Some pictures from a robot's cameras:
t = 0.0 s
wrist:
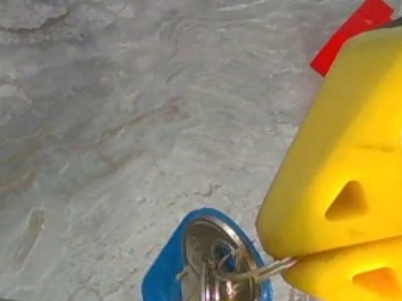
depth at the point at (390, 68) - 7.5cm
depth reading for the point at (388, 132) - 7.6cm
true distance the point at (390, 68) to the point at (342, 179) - 1.5cm
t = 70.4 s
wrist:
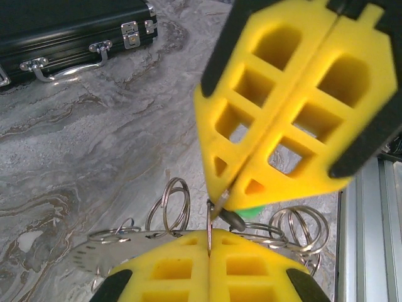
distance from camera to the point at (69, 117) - 33.0cm
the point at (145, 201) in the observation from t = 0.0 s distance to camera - 28.5cm
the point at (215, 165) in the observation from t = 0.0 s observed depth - 31.2cm
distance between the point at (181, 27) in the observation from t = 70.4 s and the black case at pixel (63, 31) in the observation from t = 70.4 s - 22.8cm
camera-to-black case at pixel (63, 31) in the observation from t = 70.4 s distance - 33.7cm
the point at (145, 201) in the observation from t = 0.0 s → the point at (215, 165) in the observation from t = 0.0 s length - 4.5cm
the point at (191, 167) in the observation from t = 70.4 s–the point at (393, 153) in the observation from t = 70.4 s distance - 26.7cm
